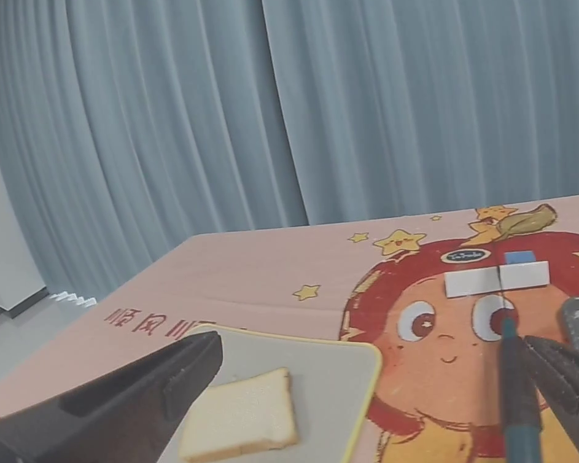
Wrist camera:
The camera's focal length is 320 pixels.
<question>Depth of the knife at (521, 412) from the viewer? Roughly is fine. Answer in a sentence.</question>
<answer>In this image, the depth of the knife at (521, 412) is roughly 14 cm.</answer>
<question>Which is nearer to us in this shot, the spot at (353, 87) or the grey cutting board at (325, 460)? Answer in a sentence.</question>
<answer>Between the spot at (353, 87) and the grey cutting board at (325, 460), the one closer to the camera is the grey cutting board at (325, 460).</answer>
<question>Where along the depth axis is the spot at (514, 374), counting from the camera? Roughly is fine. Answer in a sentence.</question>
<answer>The distance between the lens and the spot at (514, 374) is 16 cm.</answer>
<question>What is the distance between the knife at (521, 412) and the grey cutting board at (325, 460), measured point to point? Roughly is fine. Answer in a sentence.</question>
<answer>The direct distance between the knife at (521, 412) and the grey cutting board at (325, 460) works out to 14 cm.</answer>
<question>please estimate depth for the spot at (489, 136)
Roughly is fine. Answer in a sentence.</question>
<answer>The camera sees the spot at (489, 136) at a depth of 83 cm.</answer>
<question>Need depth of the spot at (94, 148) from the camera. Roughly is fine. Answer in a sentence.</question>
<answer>The camera sees the spot at (94, 148) at a depth of 168 cm.</answer>
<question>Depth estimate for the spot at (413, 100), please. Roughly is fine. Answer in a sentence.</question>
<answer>Measured from the camera, the spot at (413, 100) is 89 cm away.</answer>
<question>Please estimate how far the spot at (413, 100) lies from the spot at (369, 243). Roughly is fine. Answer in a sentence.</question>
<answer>The spot at (413, 100) and the spot at (369, 243) sit about 63 cm from each other.</answer>
